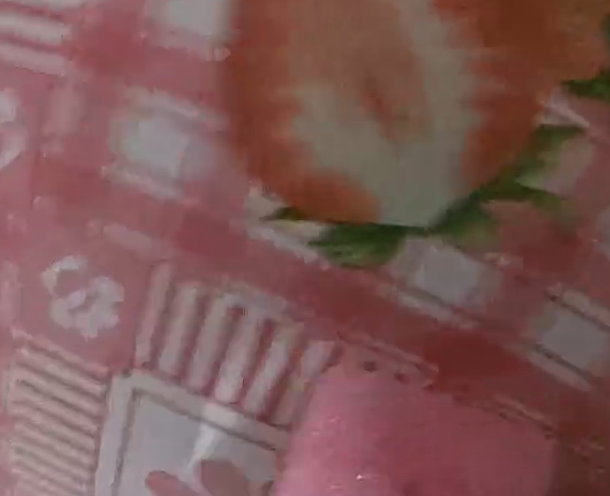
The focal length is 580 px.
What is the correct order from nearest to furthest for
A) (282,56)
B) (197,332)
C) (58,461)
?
1. (282,56)
2. (197,332)
3. (58,461)

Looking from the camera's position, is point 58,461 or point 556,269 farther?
point 58,461

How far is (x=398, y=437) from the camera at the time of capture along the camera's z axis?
9.3 cm

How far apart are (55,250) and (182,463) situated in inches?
2.17

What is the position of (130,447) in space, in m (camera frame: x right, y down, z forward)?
(-0.040, 0.044, 0.122)

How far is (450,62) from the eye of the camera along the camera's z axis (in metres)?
0.08

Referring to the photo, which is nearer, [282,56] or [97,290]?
[282,56]

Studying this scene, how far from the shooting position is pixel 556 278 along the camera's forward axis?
8.7cm

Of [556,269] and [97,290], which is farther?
[97,290]

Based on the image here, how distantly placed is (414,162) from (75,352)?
7.8 cm

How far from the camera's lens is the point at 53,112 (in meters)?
0.09

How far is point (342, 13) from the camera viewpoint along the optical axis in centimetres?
7.8

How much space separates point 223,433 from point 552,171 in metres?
0.08

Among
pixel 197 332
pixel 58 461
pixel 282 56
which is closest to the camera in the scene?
pixel 282 56

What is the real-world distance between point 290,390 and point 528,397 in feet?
0.15

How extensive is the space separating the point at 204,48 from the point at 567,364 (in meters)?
0.08

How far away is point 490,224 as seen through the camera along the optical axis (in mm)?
86

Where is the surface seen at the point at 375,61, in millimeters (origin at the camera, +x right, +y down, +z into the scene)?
(9, -27, 80)

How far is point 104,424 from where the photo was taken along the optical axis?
0.397ft

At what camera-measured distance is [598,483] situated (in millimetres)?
100

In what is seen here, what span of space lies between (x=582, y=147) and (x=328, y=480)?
0.07 meters

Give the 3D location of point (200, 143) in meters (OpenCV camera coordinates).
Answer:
(-0.016, -0.017, 0.090)

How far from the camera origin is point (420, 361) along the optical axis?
98 millimetres
